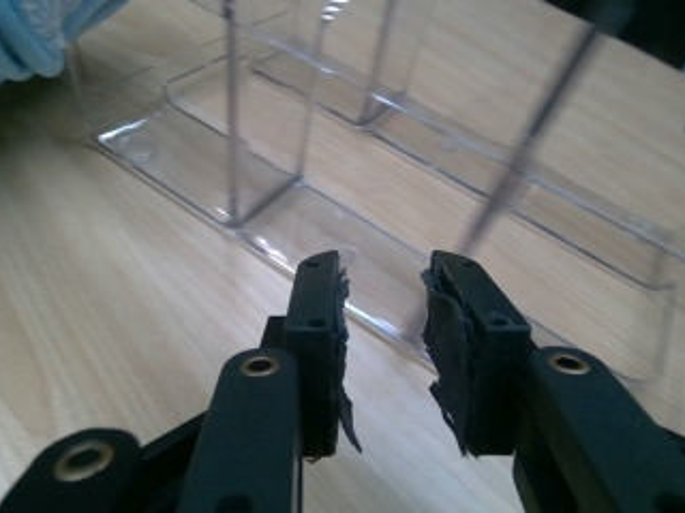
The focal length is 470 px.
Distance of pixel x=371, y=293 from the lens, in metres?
0.176 metres
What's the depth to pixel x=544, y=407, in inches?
2.4 inches
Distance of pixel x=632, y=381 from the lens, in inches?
6.8 inches
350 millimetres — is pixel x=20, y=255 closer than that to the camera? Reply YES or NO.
YES
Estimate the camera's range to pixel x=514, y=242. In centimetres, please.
20.9 centimetres
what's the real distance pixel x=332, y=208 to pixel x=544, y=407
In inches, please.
5.9 inches
